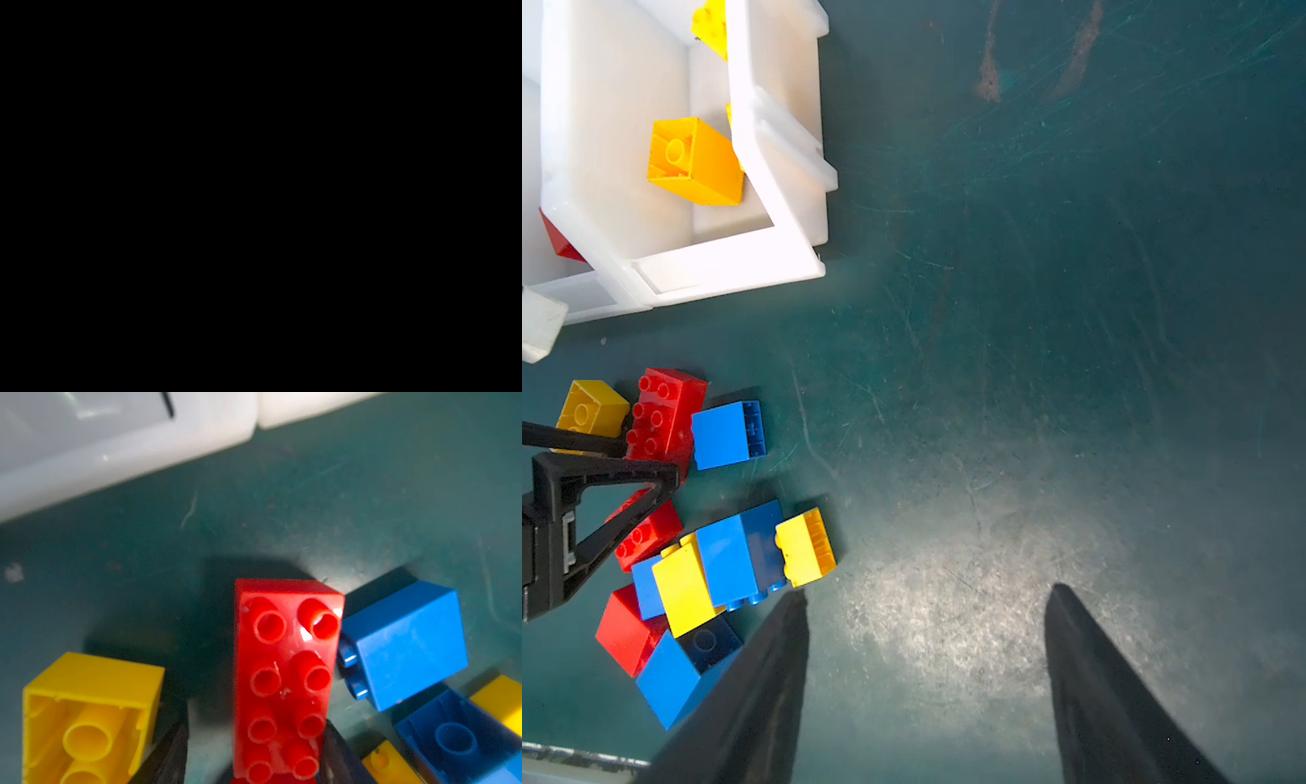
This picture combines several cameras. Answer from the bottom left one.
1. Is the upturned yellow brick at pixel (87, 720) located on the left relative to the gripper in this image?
Yes.
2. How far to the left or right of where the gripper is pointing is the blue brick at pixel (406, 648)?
2 in right.
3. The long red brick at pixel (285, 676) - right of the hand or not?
Yes.
